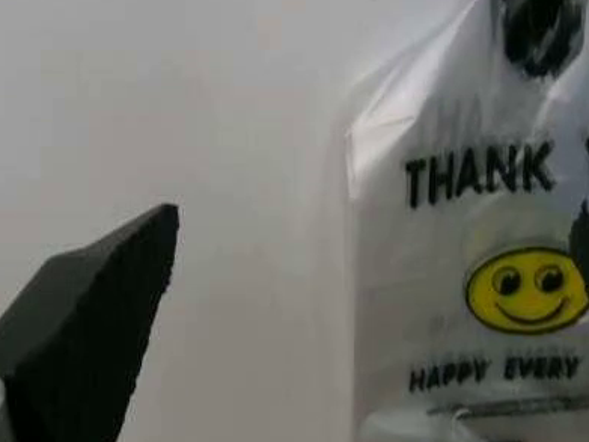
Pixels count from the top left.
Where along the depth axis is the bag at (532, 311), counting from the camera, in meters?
The estimated depth of the bag at (532, 311) from the camera is 0.411 meters.
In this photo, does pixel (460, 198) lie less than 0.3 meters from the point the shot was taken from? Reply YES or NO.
NO
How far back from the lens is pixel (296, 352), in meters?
The distance between the lens and pixel (296, 352) is 0.435 meters.
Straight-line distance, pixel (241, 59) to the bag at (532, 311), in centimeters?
From pixel (241, 59) to the bag at (532, 311) it is 29.2 centimeters.
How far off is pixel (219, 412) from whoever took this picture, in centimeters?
The distance from the camera to pixel (219, 412) is 44.0 centimeters.
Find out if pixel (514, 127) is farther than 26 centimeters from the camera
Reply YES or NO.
YES
